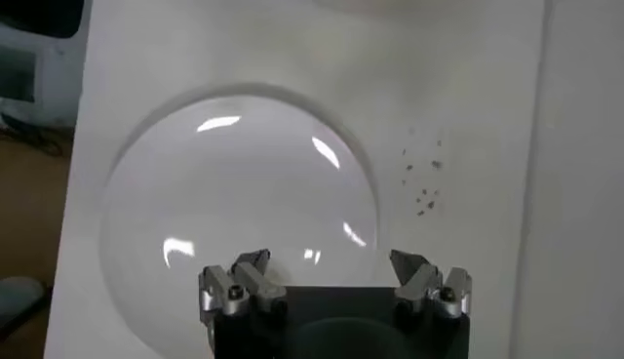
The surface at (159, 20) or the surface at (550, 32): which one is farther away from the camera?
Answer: The surface at (550, 32).
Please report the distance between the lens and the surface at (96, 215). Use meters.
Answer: Around 0.360m.
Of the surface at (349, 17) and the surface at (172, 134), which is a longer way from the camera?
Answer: The surface at (349, 17).
